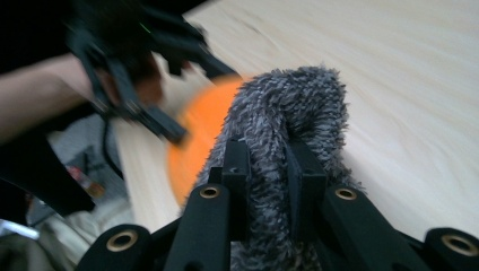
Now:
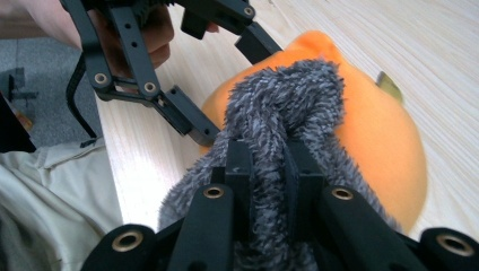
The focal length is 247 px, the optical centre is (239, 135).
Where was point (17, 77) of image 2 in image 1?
[89, 153]
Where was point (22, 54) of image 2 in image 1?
[91, 134]
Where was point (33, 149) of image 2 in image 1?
[92, 208]
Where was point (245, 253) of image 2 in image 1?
moved
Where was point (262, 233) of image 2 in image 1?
moved
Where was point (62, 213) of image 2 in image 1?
hidden
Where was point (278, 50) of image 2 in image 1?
[228, 75]
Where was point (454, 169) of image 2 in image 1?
[478, 142]
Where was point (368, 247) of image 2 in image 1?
on the gripper
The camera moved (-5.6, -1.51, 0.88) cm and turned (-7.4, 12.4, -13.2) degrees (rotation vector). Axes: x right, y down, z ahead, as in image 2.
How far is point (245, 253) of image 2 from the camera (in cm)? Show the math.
Same point in image 1: it moved, so can't triangulate
Estimated depth ≈ 7.6 cm
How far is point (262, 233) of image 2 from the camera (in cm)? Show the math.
Same point in image 1: it moved, so can't triangulate
Estimated depth ≈ 7.7 cm
